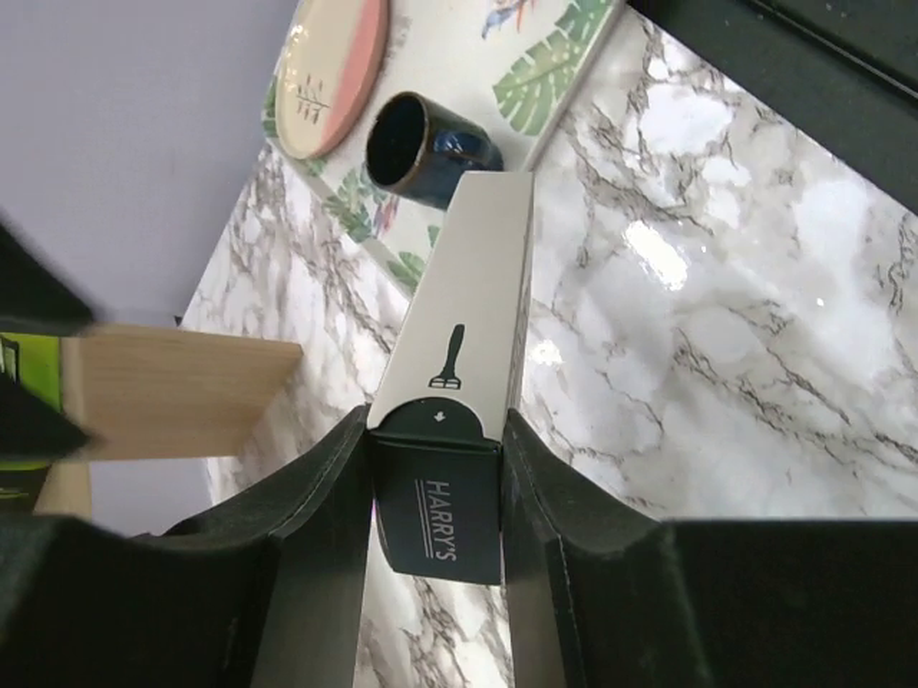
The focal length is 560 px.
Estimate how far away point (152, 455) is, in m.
0.611
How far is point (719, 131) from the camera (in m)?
0.299
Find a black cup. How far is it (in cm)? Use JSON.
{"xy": [425, 144], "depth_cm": 33.9}
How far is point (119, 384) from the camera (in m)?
0.509
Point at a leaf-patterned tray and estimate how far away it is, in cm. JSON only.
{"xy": [505, 63], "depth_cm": 41.0}
